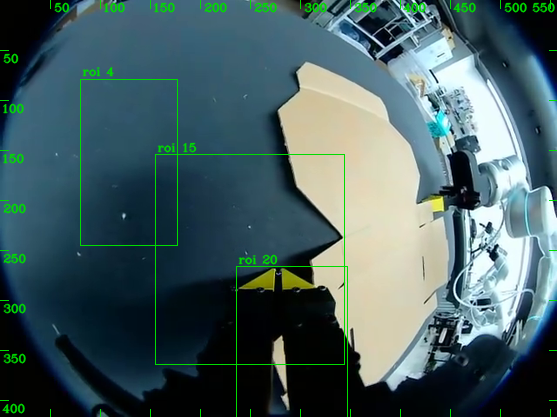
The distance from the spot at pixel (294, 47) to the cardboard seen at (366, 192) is 8 inches.
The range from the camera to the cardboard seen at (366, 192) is 6 inches.
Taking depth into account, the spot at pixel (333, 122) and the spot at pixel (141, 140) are 6 inches apart.
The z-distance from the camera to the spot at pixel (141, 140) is 3 inches.
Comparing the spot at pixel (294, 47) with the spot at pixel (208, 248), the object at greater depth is the spot at pixel (294, 47).
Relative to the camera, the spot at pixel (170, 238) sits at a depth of 3 inches.
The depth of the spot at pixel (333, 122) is 6 inches.
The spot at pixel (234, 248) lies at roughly 4 inches from the camera.
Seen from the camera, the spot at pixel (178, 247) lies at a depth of 3 inches.
